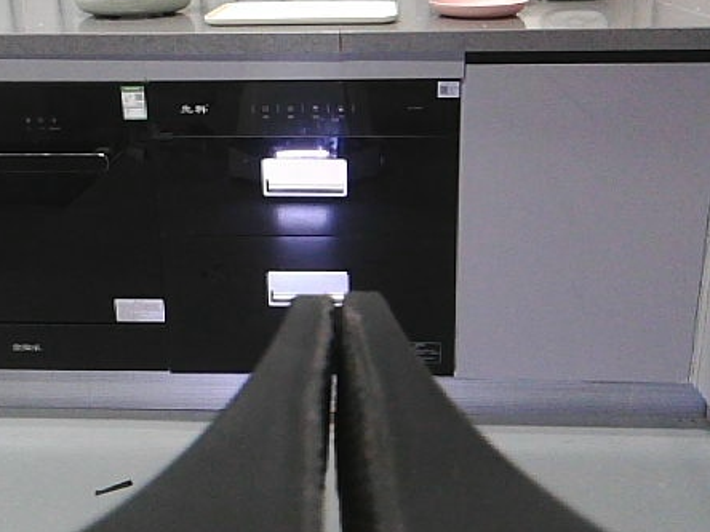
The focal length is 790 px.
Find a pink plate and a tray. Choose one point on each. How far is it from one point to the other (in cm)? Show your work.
Pink plate: at (478, 3), depth ≈ 162.9 cm
Tray: at (301, 11), depth ≈ 163.5 cm
Gap across the image ≈ 36.6 cm
Depth gap = 163.5 - 162.9 = 0.6 cm
Total distance = √(gap across the image² + depth gap²) = √(36.6² + 0.6²) = 36.6 cm
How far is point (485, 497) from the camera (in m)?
0.068
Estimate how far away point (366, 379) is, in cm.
9.0
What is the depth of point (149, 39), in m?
1.433
